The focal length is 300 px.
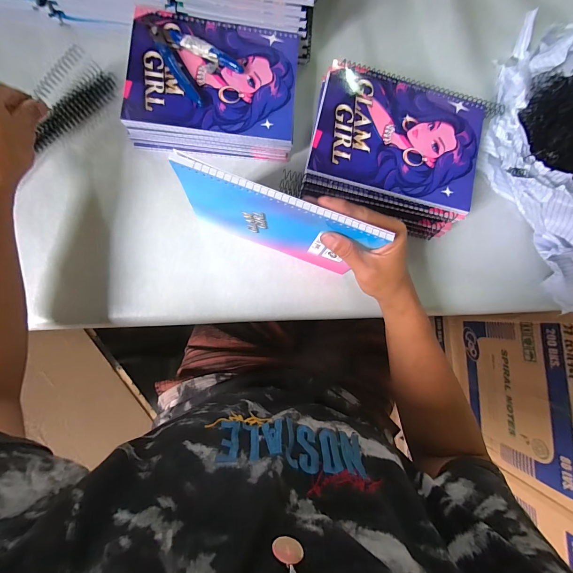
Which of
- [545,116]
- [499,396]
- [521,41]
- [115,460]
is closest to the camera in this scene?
[115,460]

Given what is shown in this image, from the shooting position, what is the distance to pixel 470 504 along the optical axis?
0.25 m

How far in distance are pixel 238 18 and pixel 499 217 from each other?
0.43m

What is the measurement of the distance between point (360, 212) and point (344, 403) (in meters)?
0.31

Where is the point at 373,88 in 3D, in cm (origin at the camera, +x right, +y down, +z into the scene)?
(10.3, -23.7, 35.7)

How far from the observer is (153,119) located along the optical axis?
34.6 centimetres

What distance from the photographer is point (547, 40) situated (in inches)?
15.51

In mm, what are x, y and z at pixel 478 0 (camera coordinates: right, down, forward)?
(300, -447, 467)

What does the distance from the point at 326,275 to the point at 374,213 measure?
0.14 meters

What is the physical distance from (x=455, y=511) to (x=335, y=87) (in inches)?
16.65

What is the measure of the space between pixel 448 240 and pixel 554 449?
1.382 feet

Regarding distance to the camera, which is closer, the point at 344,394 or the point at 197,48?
the point at 197,48

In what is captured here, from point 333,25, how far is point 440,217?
325mm

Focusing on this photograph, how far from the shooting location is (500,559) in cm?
18.4

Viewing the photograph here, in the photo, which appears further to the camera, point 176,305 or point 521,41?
point 521,41

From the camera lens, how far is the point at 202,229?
1.244 feet

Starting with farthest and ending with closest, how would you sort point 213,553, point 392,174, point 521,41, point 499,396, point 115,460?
point 499,396 → point 521,41 → point 392,174 → point 115,460 → point 213,553

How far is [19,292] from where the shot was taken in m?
0.29

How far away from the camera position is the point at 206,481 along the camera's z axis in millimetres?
206

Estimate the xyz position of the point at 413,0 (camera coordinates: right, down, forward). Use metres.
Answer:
(0.195, -0.440, 0.459)

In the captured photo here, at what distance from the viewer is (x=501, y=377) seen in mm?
614

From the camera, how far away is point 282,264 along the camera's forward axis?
38.6cm
